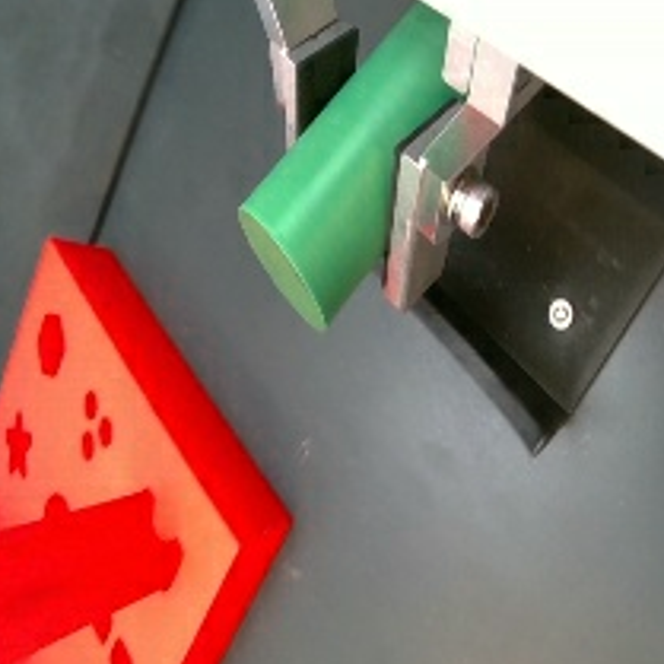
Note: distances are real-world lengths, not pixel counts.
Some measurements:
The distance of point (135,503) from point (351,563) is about 0.12 meters.
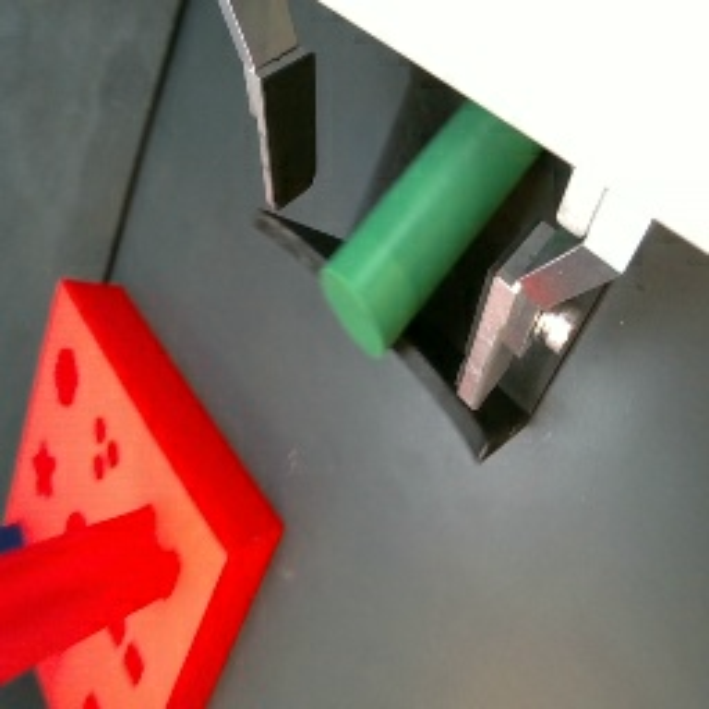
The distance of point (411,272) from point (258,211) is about 0.08 meters.
